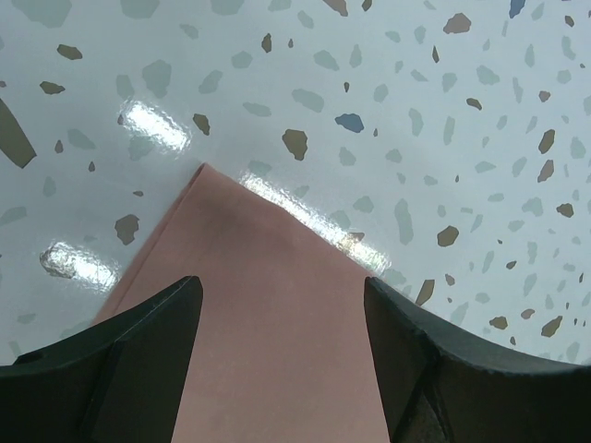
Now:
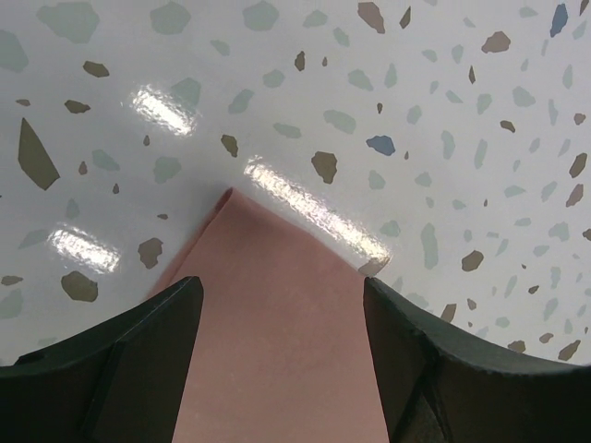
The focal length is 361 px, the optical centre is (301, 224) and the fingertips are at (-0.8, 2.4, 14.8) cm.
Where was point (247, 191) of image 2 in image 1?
[220, 167]
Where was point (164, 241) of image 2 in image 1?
[140, 217]
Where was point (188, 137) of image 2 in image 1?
[161, 117]
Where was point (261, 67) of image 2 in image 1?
[229, 49]
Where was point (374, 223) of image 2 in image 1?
[347, 199]
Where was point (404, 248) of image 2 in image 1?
[378, 224]
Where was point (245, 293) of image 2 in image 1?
[221, 269]
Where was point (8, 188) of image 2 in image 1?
out of view
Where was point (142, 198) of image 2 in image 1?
[118, 176]
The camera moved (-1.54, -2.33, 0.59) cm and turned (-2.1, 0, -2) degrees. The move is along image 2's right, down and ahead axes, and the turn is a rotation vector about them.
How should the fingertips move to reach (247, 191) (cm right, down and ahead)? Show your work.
Same point in image 1: (220, 167)
Lens distortion: small
Without the rotation = (220, 167) rotated by (2.1, 0, 2) degrees = (222, 151)
Shift in y = 151 − 191 = -40 px
Pixels from centre = 151 − 224 = -73 px
Depth = (focal length × move down − pixels from centre × move ahead) ÷ shift = (361 × (-2.33) − (-73) × 0.59) ÷ (-40) = (-841.13 − (-43.07)) ÷ (-40) = -798.06 ÷ (-40) = 20.0 cm
Right of the camera = (x − centre x) × depth ÷ focal length = (247 − 301) × 20.0 ÷ 361 = -3.0 cm
Down from the camera = (y − centre y) × depth ÷ focal length = (191 − 224) × 20.0 ÷ 361 = -1.8 cm
From the fingertips = (right, down, depth) − fingertips = (-3.0, -1.8, 20.0) − (-0.8, 2.4, 14.8) = (-2.2, -4.2, 5.2) cm
Between the fingers? no
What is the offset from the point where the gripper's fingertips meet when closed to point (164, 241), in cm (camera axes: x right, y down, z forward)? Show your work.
Same point in image 1: (140, 217)
Lens distortion: small
Without the rotation = (140, 217) rotated by (2.1, 0, 2) degrees = (140, 198)
Shift in y = 198 − 241 = -43 px
Pixels from centre = 198 − 224 = -26 px
Depth = (focal length × move down − pixels from centre × move ahead) ÷ shift = (361 × (-2.33) − (-26) × 0.59) ÷ (-43) = (-841.13 − (-15.34)) ÷ (-43) = -825.79 ÷ (-43) = 19.2 cm
Right of the camera = (x − centre x) × depth ÷ focal length = (164 − 301) × 19.2 ÷ 361 = -7.3 cm
Down from the camera = (y − centre y) × depth ÷ focal length = (241 − 224) × 19.2 ÷ 361 = 0.9 cm
From the fingertips = (right, down, depth) − fingertips = (-7.3, 0.9, 19.2) − (-0.8, 2.4, 14.8) = (-6.5, -1.5, 4.4) cm
Between the fingers? no
